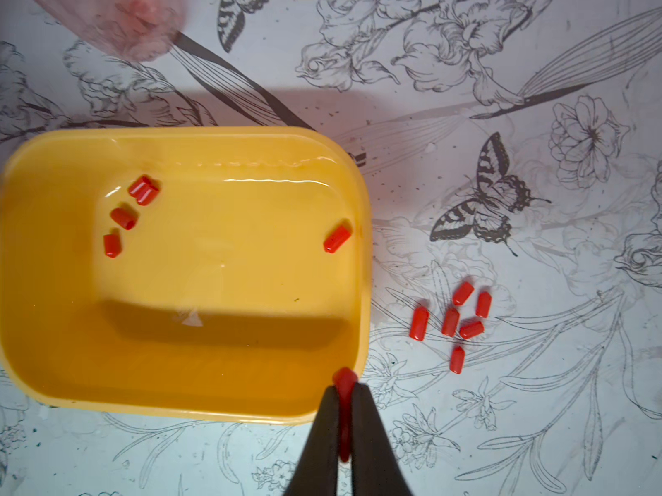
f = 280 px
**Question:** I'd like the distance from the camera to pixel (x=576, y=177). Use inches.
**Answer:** Estimated at 7.9 inches.

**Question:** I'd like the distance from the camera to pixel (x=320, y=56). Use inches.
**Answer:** Estimated at 8.9 inches.

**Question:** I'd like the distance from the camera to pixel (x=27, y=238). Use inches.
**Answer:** Estimated at 8.2 inches.

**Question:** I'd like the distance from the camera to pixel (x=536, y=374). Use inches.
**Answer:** Estimated at 8.2 inches.

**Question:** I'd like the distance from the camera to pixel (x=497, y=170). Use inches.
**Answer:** Estimated at 8.2 inches.

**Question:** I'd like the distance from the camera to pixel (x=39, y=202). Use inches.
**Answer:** Estimated at 8.2 inches.

